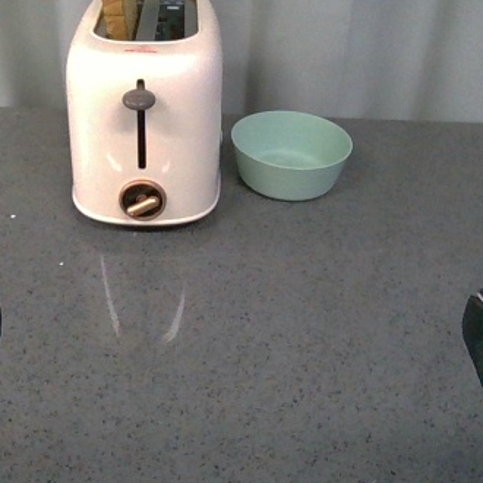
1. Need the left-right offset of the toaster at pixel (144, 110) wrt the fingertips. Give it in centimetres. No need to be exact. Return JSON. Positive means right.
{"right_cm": -3}
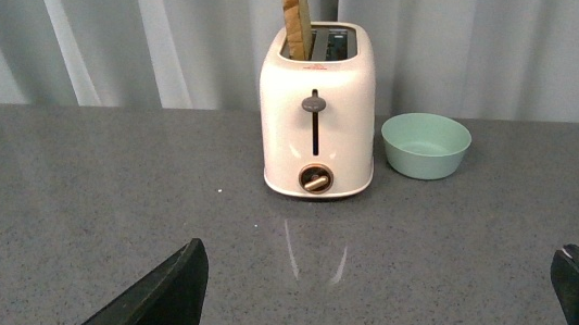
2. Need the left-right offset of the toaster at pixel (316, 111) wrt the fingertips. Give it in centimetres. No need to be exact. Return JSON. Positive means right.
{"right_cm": -3}
